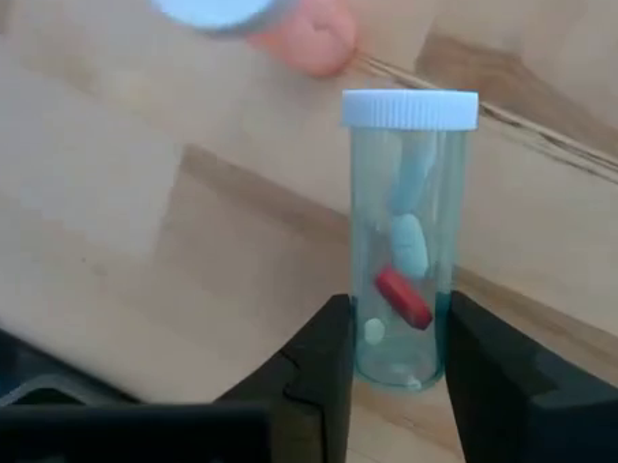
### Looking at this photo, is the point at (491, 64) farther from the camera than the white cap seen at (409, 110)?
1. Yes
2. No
1

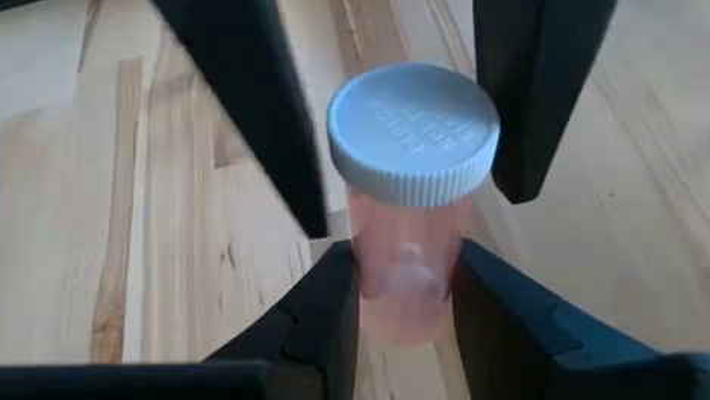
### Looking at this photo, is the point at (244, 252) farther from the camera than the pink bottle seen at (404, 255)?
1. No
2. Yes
2

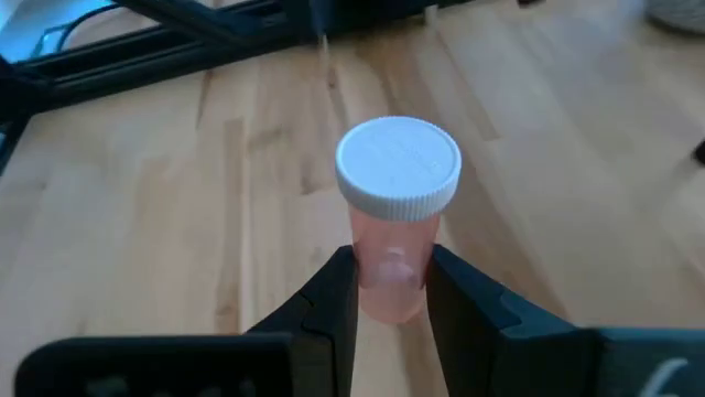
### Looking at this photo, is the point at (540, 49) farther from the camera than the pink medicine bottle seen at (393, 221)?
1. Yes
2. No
1

